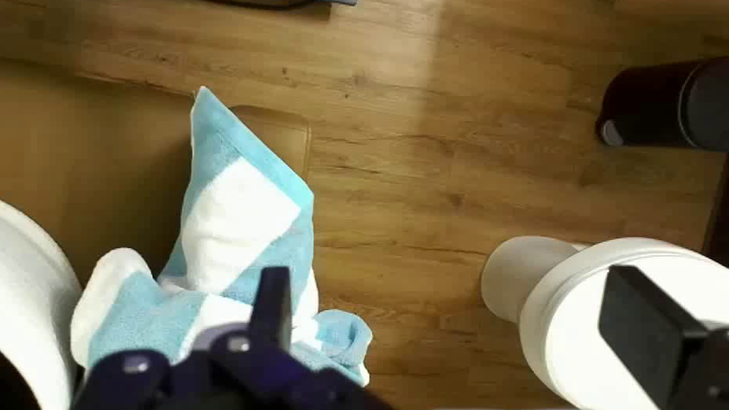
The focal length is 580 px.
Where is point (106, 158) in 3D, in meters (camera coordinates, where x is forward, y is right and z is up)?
(0.804, -0.364, 0.065)

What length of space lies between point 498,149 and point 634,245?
42.8 cm

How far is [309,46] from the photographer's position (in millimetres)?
1295

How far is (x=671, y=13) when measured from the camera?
4.689 ft

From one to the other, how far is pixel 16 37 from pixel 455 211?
102.8cm

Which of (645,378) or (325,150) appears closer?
(645,378)

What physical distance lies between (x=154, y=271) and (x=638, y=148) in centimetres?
127.4

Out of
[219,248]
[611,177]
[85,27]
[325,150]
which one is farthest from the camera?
[611,177]

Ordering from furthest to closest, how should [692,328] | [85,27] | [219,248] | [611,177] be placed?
1. [611,177]
2. [85,27]
3. [219,248]
4. [692,328]

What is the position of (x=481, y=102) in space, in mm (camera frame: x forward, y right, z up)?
(1425, 282, 246)

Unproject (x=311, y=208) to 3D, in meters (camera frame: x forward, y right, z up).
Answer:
(0.670, -0.062, -0.005)

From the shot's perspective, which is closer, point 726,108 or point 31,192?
point 31,192

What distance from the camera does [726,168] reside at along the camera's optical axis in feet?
5.331

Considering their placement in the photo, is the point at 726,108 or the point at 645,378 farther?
the point at 726,108

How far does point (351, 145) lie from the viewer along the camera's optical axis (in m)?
1.359

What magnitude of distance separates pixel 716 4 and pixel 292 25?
926 millimetres

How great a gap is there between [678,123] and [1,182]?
1.270m

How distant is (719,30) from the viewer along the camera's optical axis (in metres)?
1.511

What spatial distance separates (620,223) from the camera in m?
1.576

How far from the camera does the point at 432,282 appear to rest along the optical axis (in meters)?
1.469

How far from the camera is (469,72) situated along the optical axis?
1404 mm

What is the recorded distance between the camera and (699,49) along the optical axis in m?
1.545

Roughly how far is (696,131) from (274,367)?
136.6 cm
